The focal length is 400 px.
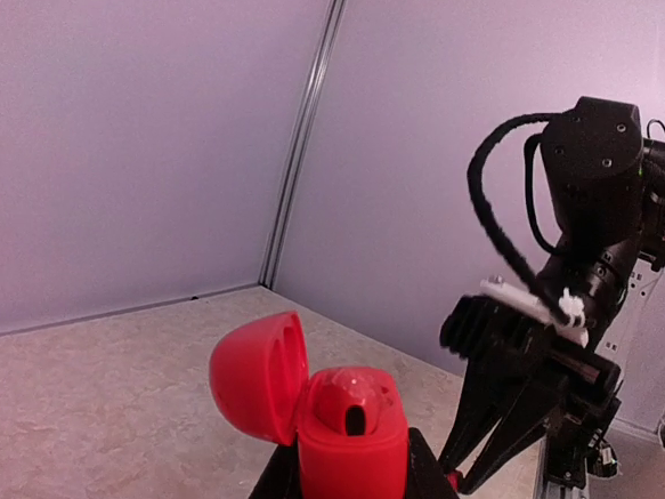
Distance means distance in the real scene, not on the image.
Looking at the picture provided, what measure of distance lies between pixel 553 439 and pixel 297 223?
756 millimetres

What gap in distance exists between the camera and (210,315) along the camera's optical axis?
0.751 m

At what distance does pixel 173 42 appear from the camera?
1.977 feet

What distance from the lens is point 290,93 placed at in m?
0.908

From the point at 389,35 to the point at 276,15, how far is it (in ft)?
0.883

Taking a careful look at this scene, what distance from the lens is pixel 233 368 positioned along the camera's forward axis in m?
0.069

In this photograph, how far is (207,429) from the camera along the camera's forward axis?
1.441 ft

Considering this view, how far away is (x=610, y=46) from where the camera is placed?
2.002 ft

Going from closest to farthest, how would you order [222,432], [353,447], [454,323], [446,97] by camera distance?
[353,447] < [454,323] < [222,432] < [446,97]

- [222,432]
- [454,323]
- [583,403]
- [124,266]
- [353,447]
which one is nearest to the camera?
[353,447]

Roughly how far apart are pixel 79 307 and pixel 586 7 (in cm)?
115.4

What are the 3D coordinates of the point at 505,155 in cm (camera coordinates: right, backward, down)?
(35.1, -75.2, -19.0)

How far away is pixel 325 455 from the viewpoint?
2.47 inches

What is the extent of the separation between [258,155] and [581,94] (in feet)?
2.333

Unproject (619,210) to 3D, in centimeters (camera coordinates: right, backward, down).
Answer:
(15.0, -17.3, -2.0)

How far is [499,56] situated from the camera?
0.735 meters

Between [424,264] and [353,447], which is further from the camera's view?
[424,264]

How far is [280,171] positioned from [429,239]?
1.310ft

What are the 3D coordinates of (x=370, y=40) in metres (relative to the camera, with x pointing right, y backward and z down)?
(0.088, -0.878, -0.501)

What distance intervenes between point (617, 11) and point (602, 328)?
0.800 meters

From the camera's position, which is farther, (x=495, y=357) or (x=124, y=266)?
(x=124, y=266)

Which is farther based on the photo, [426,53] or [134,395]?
[426,53]

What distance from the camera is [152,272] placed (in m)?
0.736
